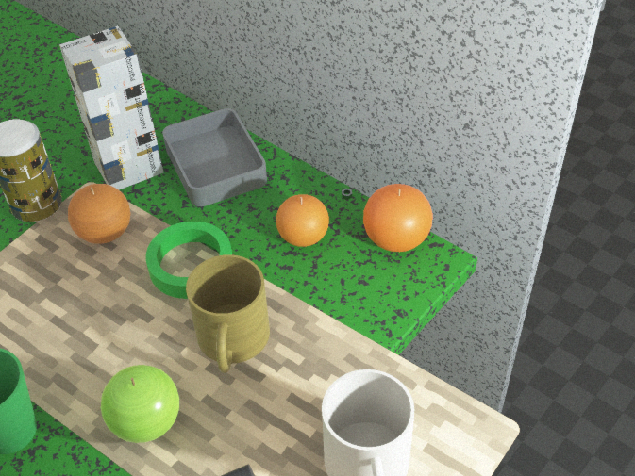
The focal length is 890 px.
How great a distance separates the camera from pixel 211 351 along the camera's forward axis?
3.208 feet

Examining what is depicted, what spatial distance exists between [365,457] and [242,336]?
210 mm

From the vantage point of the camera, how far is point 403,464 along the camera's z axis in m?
0.86

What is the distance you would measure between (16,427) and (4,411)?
42 millimetres

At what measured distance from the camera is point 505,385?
151.5 cm

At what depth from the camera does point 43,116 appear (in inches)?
50.37

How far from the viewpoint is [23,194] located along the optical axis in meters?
1.10

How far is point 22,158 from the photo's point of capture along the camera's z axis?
1058 millimetres

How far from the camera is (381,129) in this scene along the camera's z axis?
4.294 feet

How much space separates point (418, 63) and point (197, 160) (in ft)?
1.05

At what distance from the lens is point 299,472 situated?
35.33 inches

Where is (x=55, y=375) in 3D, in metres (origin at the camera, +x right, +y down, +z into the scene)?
(-0.290, 0.152, 0.983)

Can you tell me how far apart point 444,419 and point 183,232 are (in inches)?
15.41

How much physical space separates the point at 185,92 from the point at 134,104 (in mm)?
529

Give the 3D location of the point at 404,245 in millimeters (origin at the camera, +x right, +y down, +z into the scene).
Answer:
(102, 9, 1052)

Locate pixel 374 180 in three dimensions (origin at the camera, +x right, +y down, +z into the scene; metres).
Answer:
(0.089, -0.090, 1.397)

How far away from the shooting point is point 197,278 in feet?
3.19
